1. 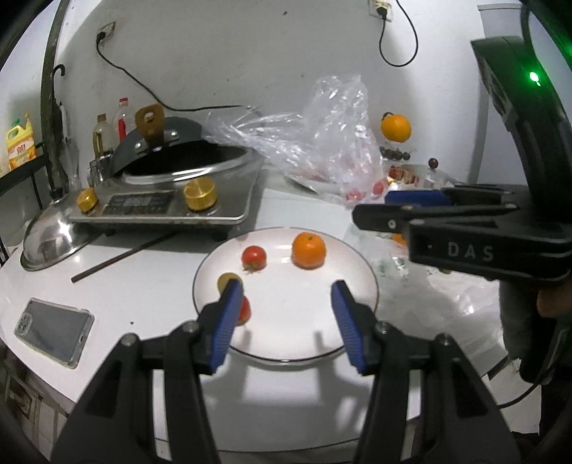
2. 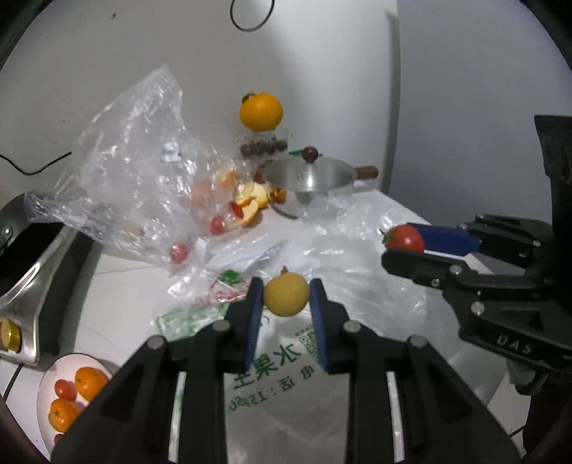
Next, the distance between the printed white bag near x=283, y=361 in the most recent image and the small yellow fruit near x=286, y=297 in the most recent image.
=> 11.5 cm
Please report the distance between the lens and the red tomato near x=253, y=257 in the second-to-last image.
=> 23.5 cm
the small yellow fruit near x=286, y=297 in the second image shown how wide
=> 2.5 cm
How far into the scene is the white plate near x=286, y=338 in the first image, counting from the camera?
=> 17.1 cm
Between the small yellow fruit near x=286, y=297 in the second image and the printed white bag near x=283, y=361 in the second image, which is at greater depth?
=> the printed white bag
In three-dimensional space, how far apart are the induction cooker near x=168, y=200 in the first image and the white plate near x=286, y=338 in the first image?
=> 22.1 cm
